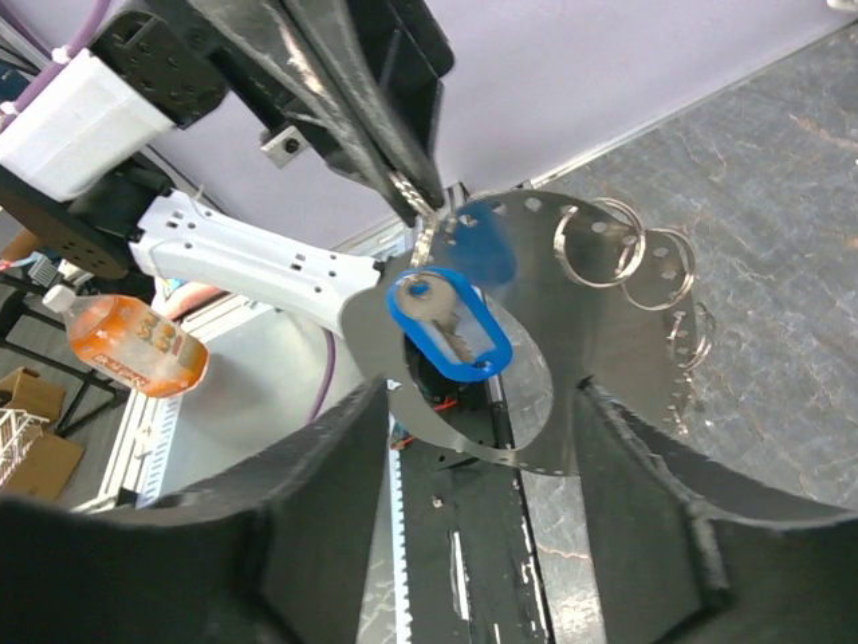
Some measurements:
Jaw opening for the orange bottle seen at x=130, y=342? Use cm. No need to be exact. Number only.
10
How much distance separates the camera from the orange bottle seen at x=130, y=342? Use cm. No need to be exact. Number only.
72
